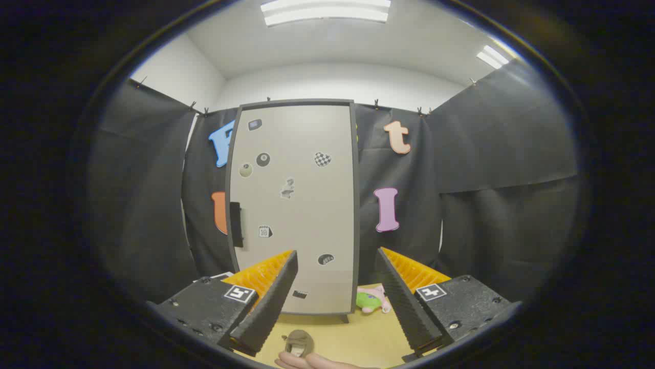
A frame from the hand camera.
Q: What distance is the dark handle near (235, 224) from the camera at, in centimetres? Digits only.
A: 42.7
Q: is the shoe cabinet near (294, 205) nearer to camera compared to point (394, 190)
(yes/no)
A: Yes.
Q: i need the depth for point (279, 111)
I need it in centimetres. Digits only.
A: 46.2
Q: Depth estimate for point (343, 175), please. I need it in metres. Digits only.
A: 0.455
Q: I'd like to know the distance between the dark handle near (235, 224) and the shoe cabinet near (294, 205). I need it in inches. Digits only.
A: 7.7
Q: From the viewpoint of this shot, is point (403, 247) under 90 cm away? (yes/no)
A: No.
